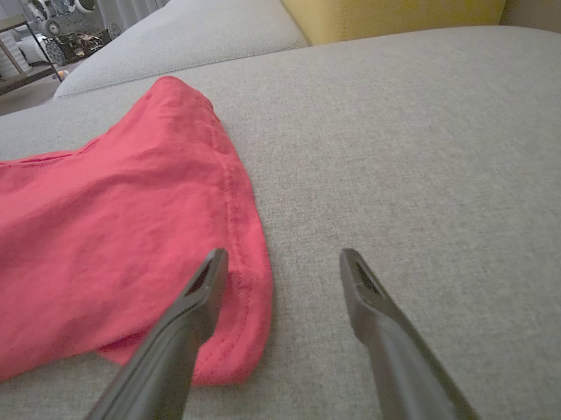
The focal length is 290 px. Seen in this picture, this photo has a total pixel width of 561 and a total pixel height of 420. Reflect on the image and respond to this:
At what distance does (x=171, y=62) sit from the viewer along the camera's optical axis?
0.571 metres

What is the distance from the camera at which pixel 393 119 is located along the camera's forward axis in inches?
7.81

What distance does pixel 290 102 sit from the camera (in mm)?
233

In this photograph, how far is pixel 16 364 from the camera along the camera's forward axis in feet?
0.352

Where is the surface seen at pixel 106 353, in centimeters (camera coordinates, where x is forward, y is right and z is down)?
(11.0, -7.0, 5.7)

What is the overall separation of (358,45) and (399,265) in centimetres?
30.8

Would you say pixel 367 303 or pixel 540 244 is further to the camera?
pixel 540 244

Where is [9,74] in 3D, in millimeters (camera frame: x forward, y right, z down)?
(2630, -2483, -1246)

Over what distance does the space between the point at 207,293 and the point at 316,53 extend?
0.320 meters

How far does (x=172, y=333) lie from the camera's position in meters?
0.072

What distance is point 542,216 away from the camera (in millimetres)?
131

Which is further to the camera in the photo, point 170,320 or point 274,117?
point 274,117

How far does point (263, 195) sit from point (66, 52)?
345.4 cm

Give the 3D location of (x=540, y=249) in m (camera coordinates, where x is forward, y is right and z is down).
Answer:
(0.121, 0.112, 0.017)

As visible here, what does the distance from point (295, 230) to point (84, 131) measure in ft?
0.761

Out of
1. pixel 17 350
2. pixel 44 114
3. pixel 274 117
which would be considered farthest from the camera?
pixel 44 114

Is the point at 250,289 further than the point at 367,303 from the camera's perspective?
Yes

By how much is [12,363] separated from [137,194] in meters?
0.085

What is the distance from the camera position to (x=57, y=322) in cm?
10.8

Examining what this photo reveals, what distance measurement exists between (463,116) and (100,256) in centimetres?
22.4

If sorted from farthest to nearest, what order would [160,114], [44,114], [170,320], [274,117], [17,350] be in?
1. [44,114]
2. [274,117]
3. [160,114]
4. [17,350]
5. [170,320]

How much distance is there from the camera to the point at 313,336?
11.0 centimetres

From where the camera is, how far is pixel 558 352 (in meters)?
0.095
